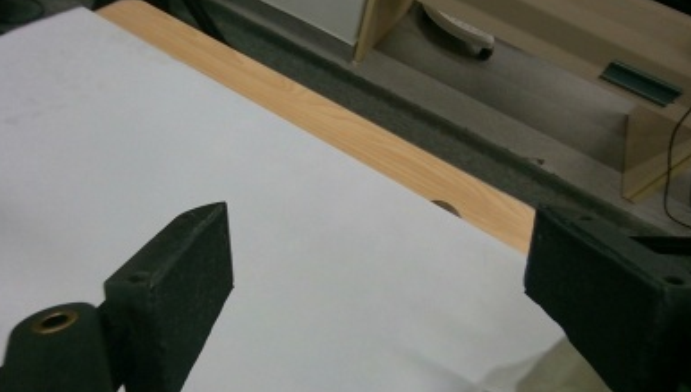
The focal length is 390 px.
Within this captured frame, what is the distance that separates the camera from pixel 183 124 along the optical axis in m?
0.430

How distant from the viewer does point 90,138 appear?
0.395 m

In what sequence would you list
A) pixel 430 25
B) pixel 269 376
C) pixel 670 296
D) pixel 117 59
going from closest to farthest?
pixel 670 296
pixel 269 376
pixel 117 59
pixel 430 25

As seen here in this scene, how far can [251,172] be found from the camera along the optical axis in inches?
16.08

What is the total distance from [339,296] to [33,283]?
0.246 metres

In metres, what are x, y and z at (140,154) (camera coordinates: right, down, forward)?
(-0.210, -0.042, 0.396)

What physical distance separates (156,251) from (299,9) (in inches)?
65.40

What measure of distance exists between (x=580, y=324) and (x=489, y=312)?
312 millimetres

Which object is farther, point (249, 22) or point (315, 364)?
point (249, 22)

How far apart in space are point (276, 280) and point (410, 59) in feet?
4.993

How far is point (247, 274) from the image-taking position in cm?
34.3

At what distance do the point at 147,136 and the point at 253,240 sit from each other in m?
0.169

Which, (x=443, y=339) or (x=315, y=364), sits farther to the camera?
(x=443, y=339)

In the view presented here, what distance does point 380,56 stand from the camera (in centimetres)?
165.3

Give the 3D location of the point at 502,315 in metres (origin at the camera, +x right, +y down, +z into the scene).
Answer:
(0.149, 0.114, 0.368)

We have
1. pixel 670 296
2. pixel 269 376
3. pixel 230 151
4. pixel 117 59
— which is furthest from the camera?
pixel 117 59

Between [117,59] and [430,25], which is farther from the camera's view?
[430,25]

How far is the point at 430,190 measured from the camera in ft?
1.532

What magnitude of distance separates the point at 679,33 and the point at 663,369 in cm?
137.9

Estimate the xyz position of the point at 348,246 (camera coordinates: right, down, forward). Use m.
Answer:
(0.003, 0.049, 0.379)

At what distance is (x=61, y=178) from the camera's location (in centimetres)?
36.3

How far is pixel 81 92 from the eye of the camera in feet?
1.406

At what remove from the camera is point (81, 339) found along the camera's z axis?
0.056 meters
